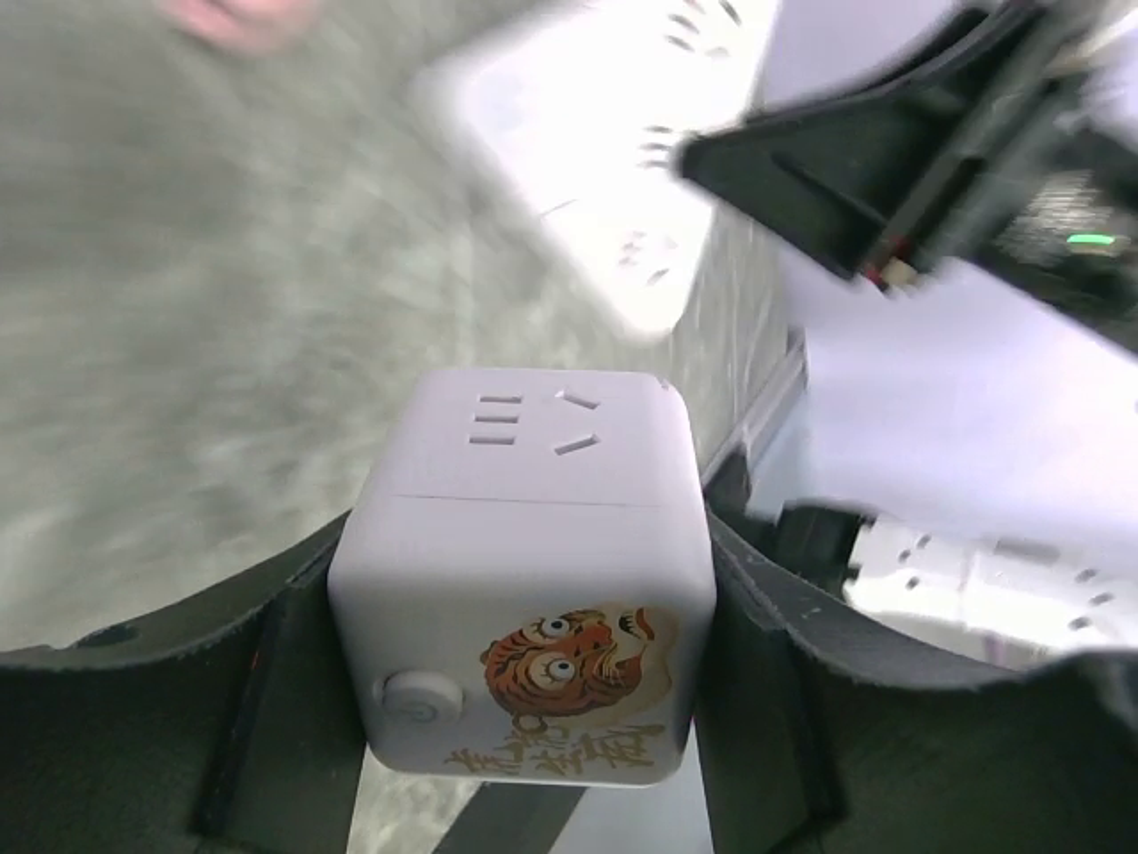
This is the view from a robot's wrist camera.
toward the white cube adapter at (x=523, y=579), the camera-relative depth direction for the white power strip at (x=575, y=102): closer
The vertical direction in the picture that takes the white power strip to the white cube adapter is down.
